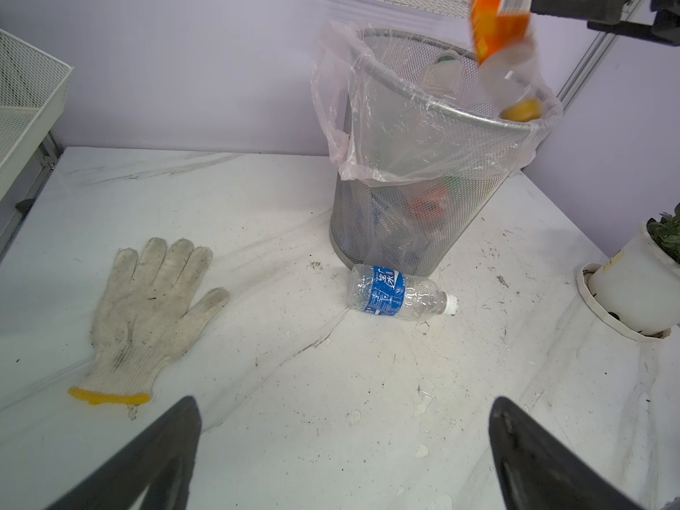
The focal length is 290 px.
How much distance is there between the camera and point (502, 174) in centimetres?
30.1

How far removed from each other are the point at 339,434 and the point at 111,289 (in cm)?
33.6

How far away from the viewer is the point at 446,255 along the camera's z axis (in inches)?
21.69

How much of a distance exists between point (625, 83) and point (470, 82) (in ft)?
1.80

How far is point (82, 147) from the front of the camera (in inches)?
22.90

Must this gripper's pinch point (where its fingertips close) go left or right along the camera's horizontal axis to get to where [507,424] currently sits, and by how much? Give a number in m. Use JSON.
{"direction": "right", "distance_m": 0.048}

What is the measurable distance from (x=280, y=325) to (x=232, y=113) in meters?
0.45

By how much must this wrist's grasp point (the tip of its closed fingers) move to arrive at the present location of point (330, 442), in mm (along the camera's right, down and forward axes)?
(-12, 146, 228)

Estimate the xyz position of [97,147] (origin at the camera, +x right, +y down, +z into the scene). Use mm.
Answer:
(-459, -191, 553)

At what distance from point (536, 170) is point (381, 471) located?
3.043 ft

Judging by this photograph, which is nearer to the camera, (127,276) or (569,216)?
(127,276)

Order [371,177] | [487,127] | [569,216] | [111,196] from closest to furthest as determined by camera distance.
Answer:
[487,127]
[371,177]
[111,196]
[569,216]

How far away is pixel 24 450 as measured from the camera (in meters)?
0.28

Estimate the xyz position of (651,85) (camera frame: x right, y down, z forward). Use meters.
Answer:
(0.695, -0.352, 0.613)

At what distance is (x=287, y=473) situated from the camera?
0.30m

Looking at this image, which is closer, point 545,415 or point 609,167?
point 545,415

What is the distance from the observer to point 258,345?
0.38 m

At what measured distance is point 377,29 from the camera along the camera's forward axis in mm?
384

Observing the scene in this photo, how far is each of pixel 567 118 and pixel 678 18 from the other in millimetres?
729

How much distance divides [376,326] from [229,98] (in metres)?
0.51

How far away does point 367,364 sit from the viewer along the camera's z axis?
385 mm

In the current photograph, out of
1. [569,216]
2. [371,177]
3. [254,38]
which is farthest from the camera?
[569,216]

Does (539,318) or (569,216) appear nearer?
(539,318)

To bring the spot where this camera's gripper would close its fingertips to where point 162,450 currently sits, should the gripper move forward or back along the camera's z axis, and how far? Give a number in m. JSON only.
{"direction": "back", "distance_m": 0.018}

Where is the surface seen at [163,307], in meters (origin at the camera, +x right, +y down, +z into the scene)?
(-0.228, 0.063, 0.378)

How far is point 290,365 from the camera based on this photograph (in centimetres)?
36.7

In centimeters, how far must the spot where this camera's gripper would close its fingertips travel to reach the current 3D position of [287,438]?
26.9
